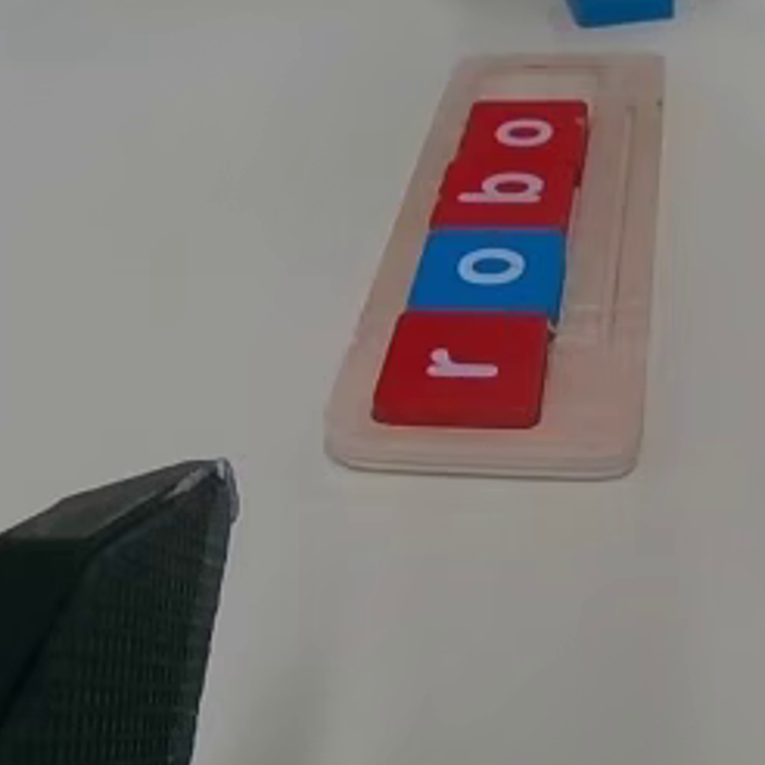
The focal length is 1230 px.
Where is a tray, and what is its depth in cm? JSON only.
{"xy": [483, 449], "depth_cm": 23.7}
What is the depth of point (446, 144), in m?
0.339
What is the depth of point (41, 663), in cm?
6.8
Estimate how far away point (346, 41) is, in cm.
39.9
